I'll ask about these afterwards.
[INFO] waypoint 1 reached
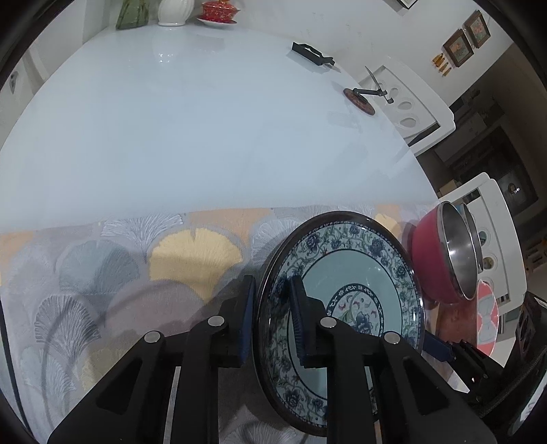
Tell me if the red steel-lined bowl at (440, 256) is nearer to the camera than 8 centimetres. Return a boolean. False
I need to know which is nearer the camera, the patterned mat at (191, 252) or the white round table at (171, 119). The patterned mat.
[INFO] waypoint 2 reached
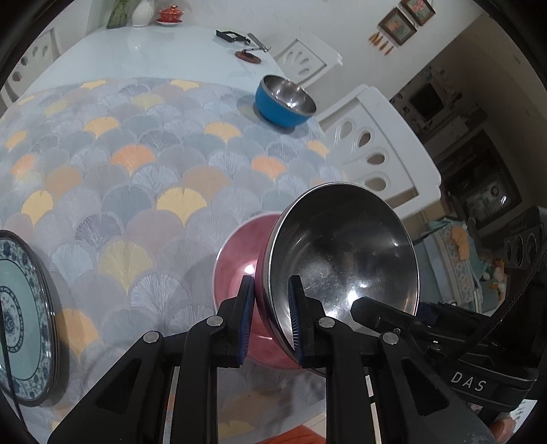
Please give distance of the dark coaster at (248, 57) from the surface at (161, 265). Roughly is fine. Approximately 67 centimetres.
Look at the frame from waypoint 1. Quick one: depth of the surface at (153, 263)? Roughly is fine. Approximately 11 centimetres.
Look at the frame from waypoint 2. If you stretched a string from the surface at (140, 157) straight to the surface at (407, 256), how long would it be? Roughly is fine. Approximately 30 centimetres.
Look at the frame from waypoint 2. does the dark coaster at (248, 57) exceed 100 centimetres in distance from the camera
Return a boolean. False
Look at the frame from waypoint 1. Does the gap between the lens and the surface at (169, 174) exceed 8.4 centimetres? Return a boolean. True
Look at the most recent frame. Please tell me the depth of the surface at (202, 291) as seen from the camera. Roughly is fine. Approximately 19 centimetres.
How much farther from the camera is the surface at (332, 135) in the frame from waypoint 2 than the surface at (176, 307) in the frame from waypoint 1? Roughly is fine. 41 centimetres.
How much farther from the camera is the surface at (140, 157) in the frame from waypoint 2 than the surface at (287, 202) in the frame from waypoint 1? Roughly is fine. 4 centimetres.
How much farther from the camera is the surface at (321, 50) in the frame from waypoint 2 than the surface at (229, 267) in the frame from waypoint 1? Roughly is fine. 41 centimetres.
